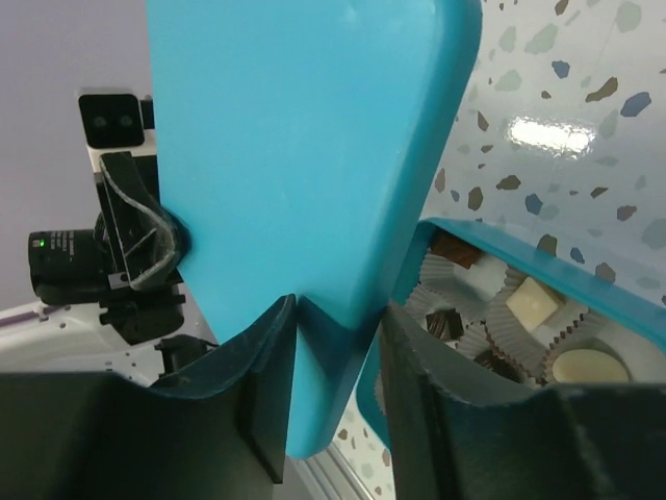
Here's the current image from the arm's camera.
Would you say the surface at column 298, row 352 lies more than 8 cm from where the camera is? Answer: yes
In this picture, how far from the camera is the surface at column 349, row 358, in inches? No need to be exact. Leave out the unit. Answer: 5
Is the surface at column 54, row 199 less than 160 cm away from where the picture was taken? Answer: yes
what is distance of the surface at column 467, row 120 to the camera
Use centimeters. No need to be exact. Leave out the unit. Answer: 33
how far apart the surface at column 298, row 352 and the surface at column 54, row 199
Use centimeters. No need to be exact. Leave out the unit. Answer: 71
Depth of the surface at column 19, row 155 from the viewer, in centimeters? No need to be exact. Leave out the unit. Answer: 62
